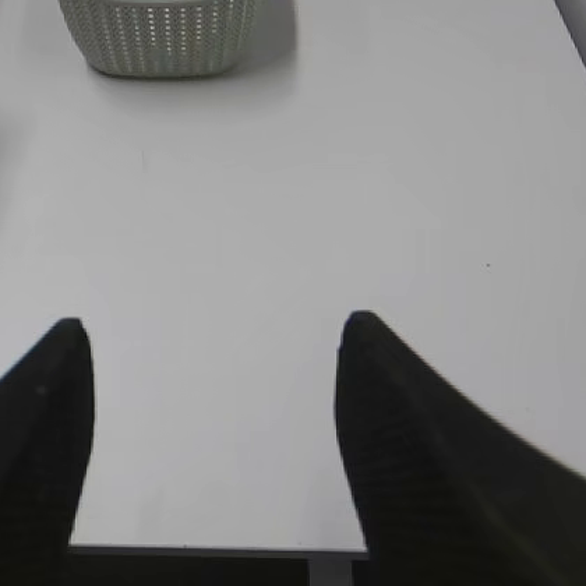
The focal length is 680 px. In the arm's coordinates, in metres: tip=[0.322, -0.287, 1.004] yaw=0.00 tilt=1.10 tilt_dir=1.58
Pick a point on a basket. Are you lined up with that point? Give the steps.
Basket: at (190, 7)
Going straight down, the gripper lands: below the picture
Gap right in the picture ≈ -0.014 m
Gap up in the picture ≈ 0.321 m
Picture right, in the arm's axes = (cos(yaw), sin(yaw)) = (cos(0.00), sin(0.00)) = (1.000, 0.000)
Picture up, in the arm's axes = (-sin(yaw), cos(yaw)) = (0.000, 1.000)
Move = gap right × picture right + gap up × picture up = -0.014 × (1.000, 0.000) + 0.321 × (0.000, 1.000) = (-0.014, 0.321) m
New position = tip + move = (0.322, -0.287) + (-0.014, 0.321) = (0.308, 0.034) m
Distance to move = √((-0.014)² + 0.321²) = 0.321 m
Lined up (within 0.02 m)? 0.321 ≥ 0.02, so no
